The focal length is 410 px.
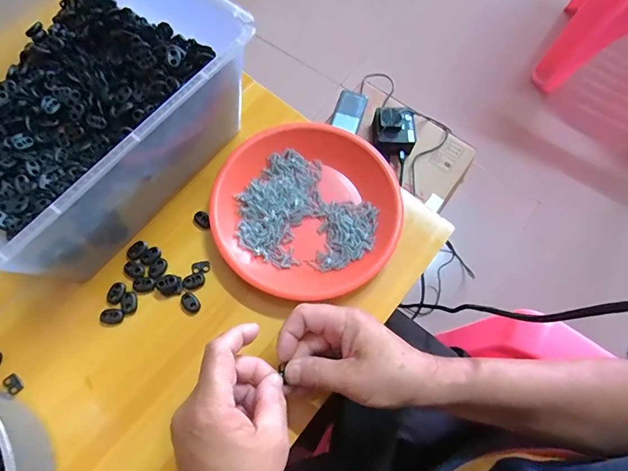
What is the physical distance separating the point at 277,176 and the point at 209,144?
0.263 ft

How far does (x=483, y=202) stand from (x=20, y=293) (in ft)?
3.215

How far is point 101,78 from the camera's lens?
1.514ft

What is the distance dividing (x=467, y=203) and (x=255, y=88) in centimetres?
74.2

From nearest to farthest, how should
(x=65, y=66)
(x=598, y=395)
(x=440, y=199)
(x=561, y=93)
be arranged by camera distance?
1. (x=598, y=395)
2. (x=65, y=66)
3. (x=440, y=199)
4. (x=561, y=93)

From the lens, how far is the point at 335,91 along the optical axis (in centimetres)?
114.5

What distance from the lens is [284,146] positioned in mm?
461

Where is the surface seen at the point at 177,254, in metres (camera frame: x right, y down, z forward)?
(-0.142, 0.020, 0.430)

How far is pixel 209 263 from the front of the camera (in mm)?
425

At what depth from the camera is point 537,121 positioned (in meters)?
1.102

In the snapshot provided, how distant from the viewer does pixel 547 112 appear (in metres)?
1.096

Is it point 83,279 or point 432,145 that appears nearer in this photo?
point 83,279

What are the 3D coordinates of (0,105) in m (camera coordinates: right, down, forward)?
(-0.346, -0.143, 0.456)

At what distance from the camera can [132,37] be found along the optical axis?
18.05 inches

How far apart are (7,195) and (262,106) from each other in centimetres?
28.7

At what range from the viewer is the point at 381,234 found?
16.65 inches

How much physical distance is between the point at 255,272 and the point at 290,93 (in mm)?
895

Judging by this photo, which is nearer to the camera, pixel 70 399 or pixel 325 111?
pixel 70 399

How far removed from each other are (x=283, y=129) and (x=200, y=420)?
0.305m

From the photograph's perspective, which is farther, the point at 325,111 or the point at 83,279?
the point at 325,111

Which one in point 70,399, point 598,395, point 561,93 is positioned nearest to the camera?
point 598,395

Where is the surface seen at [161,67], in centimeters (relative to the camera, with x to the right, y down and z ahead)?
(-16.0, -17.6, 43.3)

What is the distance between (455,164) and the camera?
788 millimetres
